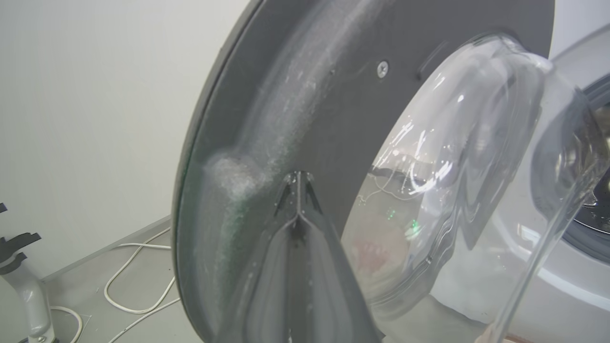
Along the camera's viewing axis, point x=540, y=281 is 41.5 cm out.
